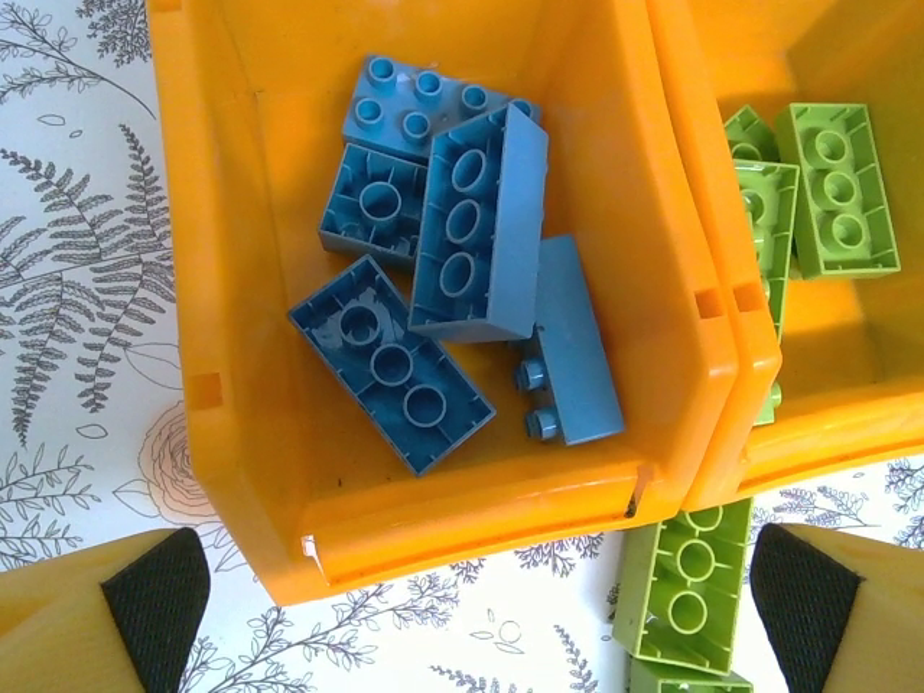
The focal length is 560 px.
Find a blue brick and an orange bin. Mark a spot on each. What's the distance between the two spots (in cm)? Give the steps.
Blue brick: at (422, 403), depth: about 17.5 cm
Orange bin: at (296, 472), depth: about 16.0 cm
Gap in the image plane: about 3.9 cm
Depth gap = 17.5 - 16.0 = 1.5 cm
Straight-line distance = sqrt(gap in the image plane^2 + depth gap^2) = sqrt(3.9^2 + 1.5^2) = 4.2 cm
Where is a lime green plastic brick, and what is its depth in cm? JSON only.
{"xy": [845, 237], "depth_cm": 20.2}
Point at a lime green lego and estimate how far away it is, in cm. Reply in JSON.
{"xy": [748, 136], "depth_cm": 21.5}
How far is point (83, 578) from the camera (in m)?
0.073
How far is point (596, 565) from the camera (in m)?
0.195
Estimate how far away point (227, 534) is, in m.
0.181
